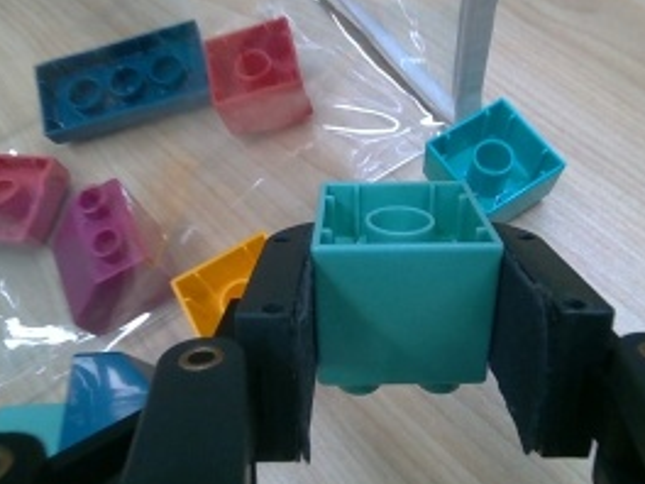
### If you measured from the camera, how much farther would the spot at pixel (502, 15) be than the spot at pixel (40, 387)? No need to be exact.
4 cm

### Distance of the spot at pixel (389, 33) from the lens? No need to be exact.
21 cm

### Could you estimate how far the spot at pixel (458, 140) is from the camera? No need to be exact.
17 cm

### Distance, the spot at pixel (235, 35) to the spot at pixel (45, 238)? No need to be exact.
10 cm

### Looking at this photo, what's the depth of the spot at pixel (64, 345)? No need to be exact.
18 cm

### What's the length of the vector from the spot at pixel (502, 15) to the spot at pixel (389, 33)? No need to be exact.
5 cm

